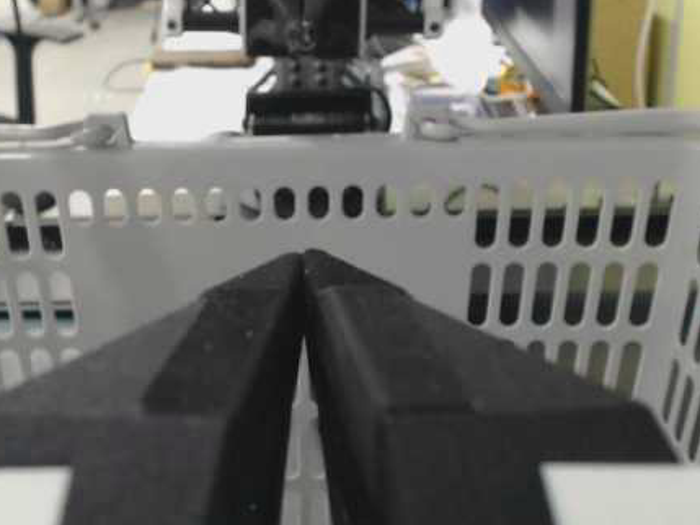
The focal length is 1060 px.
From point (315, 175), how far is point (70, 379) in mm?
289

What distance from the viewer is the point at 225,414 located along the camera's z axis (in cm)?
8.8

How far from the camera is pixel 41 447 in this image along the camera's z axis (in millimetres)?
81

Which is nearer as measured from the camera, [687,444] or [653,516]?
[653,516]

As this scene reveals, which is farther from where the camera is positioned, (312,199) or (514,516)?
(312,199)

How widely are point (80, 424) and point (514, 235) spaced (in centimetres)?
31.4

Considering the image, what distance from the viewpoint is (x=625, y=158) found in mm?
385

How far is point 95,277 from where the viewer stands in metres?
0.39

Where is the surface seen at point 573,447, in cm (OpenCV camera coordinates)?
(1.7, 1.4, 8.2)

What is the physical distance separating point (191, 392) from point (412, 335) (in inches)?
1.08

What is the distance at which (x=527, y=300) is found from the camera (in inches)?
16.08

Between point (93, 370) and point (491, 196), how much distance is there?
0.975ft

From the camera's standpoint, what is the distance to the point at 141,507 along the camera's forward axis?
78mm

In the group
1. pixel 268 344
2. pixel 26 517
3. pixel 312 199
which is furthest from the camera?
pixel 312 199

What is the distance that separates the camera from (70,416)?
0.09 m

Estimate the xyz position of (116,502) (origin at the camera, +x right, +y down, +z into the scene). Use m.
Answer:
(-0.017, 0.018, 0.078)

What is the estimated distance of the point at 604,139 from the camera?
0.38 m

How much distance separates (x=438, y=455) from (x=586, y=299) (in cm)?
33.4

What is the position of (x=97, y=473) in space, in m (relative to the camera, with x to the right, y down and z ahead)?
(-0.019, 0.016, 0.079)

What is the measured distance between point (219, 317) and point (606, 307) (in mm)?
302

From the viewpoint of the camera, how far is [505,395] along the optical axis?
0.09 meters

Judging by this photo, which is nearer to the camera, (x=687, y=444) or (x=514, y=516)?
(x=514, y=516)

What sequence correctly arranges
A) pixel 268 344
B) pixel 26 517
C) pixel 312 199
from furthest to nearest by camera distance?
1. pixel 312 199
2. pixel 268 344
3. pixel 26 517
